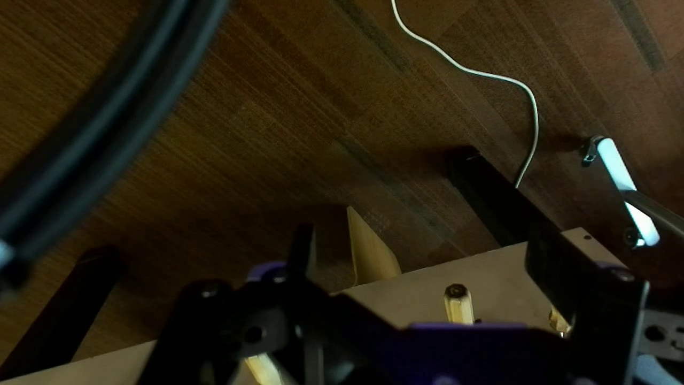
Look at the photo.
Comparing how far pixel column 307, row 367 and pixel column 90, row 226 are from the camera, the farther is pixel column 90, row 226.
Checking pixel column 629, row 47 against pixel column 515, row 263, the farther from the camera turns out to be pixel column 629, row 47.
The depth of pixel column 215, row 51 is 115 cm.
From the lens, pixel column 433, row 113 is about 130 cm away.
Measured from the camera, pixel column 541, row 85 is 130 cm away.
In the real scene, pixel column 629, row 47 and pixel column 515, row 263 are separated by 97 cm, point to point.
